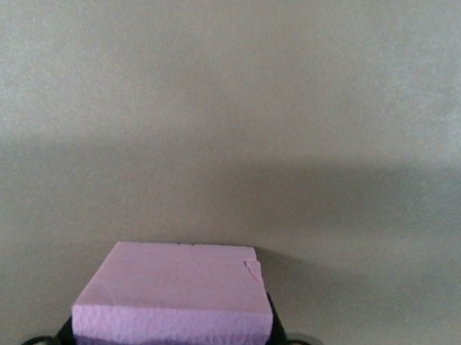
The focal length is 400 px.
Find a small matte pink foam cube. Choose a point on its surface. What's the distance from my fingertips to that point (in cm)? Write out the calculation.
Where the fingertips would meet: at (179, 322), depth ≈ 16.4 cm
Small matte pink foam cube: at (172, 318), depth ≈ 11.5 cm
Forward = object depth - fingertip depth = 11.5 - 16.4 = -4.9 cm
Right of the fingertips ≈ 0.1 cm
Down from the fingertips ≈ -2.0 cm
Distance = √(forward² + right² + down²) = √((-4.9)² + 0.1² + (-2.0)²) = 5.3 cm
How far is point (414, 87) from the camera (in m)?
0.17
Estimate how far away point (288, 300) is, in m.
0.18
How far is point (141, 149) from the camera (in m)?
0.17
